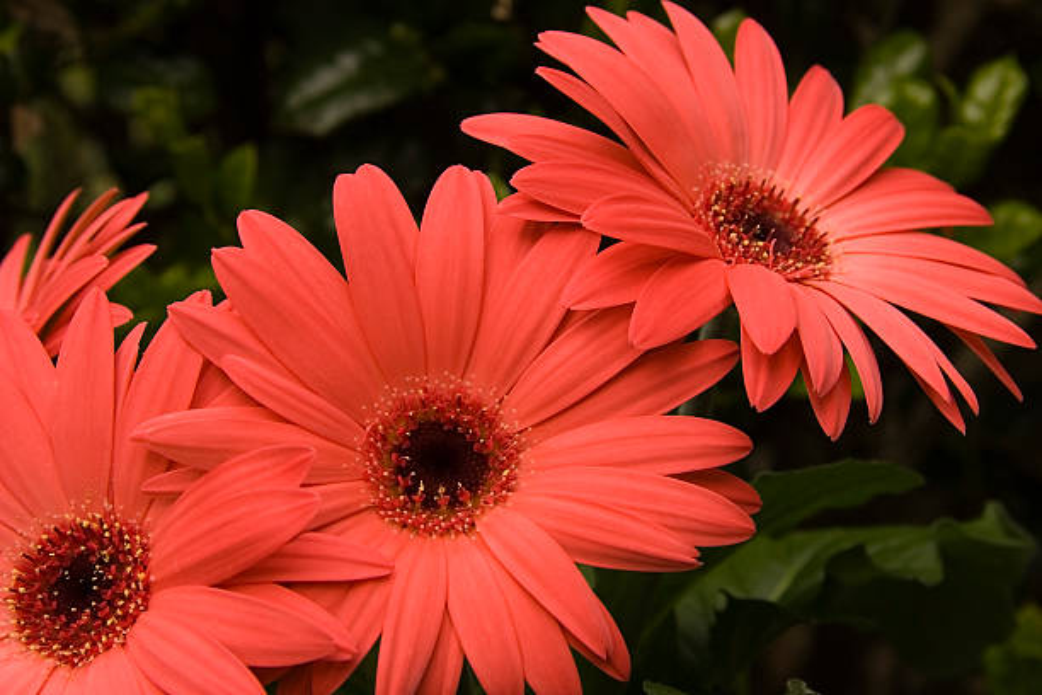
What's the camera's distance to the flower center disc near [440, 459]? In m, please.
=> 0.266 m.
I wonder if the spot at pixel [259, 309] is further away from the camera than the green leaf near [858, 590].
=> No.
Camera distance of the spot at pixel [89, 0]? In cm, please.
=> 40.6 cm.
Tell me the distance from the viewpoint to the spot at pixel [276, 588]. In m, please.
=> 0.218 m.
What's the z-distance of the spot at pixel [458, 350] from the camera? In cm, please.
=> 25.6 cm.
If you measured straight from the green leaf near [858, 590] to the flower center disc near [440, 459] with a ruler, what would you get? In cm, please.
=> 10.8 cm.
